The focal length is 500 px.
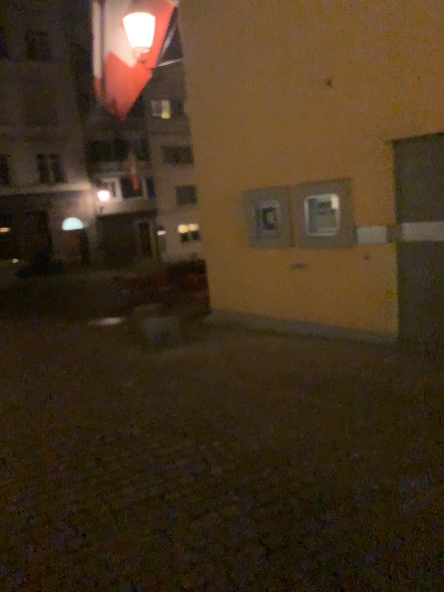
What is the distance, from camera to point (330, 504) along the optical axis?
2.56m

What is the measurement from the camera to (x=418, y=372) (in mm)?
4289

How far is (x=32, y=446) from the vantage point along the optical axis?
3.60 m

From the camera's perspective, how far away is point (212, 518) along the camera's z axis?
2520 mm

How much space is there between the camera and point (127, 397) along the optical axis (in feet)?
14.5

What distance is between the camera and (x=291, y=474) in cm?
289

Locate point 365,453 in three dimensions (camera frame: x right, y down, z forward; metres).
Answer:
(0.88, 1.00, 3.06)

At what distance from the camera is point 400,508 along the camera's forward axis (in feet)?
8.11

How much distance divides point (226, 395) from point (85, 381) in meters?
1.57

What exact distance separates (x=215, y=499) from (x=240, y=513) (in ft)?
0.64

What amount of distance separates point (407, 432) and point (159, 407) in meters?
1.93

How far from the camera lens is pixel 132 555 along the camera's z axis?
229cm

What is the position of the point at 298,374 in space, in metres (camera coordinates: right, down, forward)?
(0.72, 0.80, 4.67)

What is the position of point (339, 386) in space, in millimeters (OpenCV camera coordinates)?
(1015, 825, 4266)

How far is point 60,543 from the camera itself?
242 centimetres

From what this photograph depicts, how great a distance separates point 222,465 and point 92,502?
0.78m
